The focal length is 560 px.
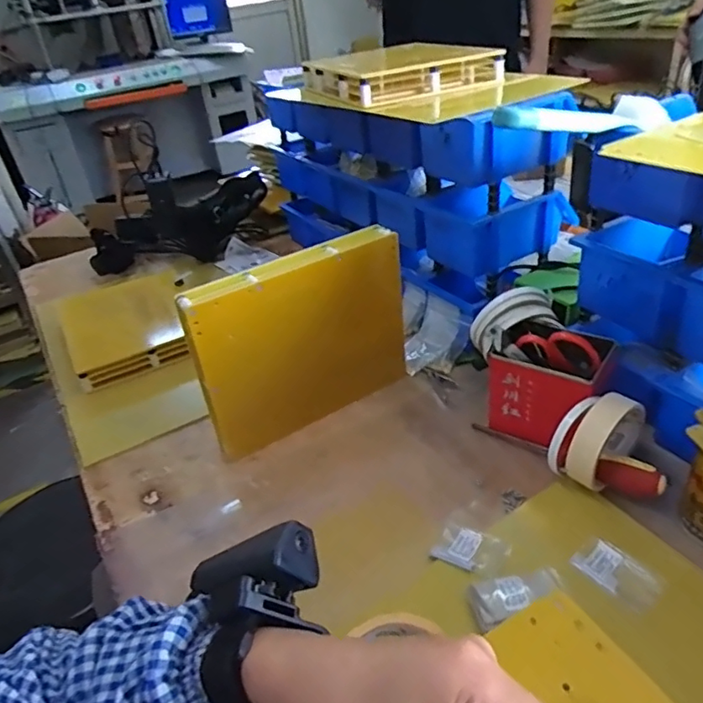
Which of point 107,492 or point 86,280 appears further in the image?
point 86,280

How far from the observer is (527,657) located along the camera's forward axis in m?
0.359

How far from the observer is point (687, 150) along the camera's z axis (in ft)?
1.330

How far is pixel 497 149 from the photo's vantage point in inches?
23.70

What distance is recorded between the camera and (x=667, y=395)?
55.5 centimetres

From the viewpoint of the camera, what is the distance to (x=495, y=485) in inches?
21.59

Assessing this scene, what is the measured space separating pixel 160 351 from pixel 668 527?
640 millimetres

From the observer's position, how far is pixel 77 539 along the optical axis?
93.7 centimetres

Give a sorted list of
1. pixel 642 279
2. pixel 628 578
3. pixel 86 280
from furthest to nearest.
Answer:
pixel 86 280 > pixel 642 279 > pixel 628 578

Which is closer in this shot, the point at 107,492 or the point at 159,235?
the point at 107,492

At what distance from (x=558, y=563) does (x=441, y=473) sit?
144 millimetres

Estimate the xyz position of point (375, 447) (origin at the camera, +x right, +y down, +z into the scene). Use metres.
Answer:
(0.027, 0.104, 0.613)

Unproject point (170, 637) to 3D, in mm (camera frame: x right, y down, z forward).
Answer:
(-91, 143, 282)

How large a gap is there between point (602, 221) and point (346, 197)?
442 mm

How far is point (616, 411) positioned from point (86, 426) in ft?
2.081

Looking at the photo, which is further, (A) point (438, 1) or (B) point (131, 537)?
(A) point (438, 1)

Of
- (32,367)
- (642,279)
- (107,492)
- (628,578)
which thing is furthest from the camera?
(32,367)

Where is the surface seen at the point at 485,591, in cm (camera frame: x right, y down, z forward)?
(10.8, 19.4, 45.3)

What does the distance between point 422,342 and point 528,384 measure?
0.709 feet

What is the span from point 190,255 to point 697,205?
0.859 meters

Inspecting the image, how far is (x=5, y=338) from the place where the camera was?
2094mm

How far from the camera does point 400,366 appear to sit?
2.316 ft

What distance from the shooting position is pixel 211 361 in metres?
0.567
